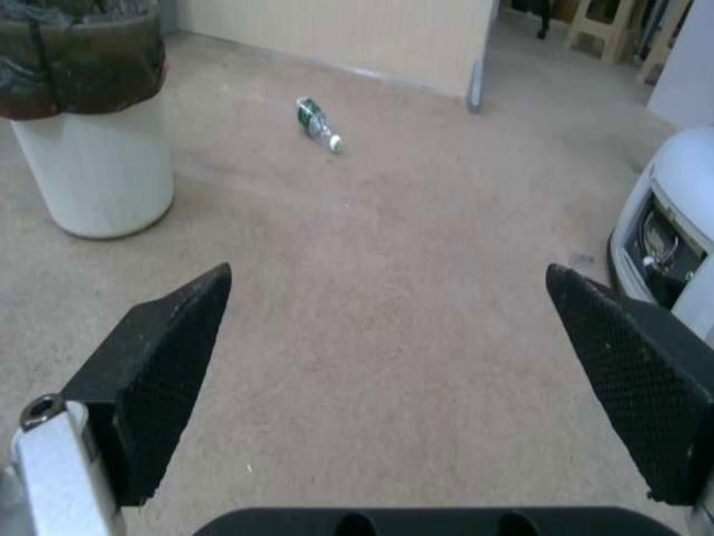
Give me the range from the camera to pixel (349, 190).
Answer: 81cm
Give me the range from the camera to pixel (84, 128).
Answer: 52cm
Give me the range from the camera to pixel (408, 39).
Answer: 146cm
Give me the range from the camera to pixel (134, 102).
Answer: 55cm
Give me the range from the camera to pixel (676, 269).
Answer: 62cm
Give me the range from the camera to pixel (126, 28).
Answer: 50cm
